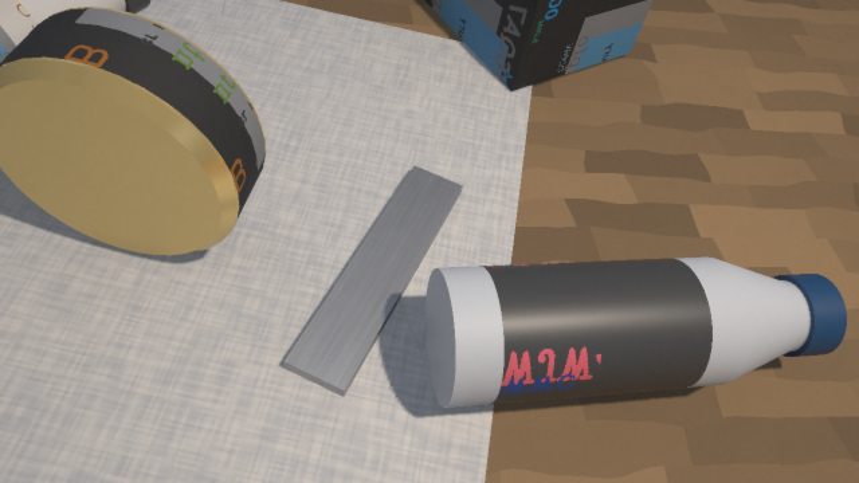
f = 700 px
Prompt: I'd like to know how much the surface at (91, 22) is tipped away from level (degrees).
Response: 9

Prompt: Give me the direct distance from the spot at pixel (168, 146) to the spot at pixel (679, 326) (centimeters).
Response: 16.7

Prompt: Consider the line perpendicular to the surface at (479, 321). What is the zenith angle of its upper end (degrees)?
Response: 19

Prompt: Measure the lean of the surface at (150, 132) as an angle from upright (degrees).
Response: 0

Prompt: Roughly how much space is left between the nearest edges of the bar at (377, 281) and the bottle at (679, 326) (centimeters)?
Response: 1.3

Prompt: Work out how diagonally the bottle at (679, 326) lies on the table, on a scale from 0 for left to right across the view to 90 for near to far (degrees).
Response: 9

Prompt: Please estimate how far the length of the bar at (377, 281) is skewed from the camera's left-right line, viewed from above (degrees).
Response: 66

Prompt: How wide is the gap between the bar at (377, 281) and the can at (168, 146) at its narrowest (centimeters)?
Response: 4.1

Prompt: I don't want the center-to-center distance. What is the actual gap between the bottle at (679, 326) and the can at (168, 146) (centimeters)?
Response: 6.7

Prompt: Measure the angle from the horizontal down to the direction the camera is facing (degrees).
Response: 51

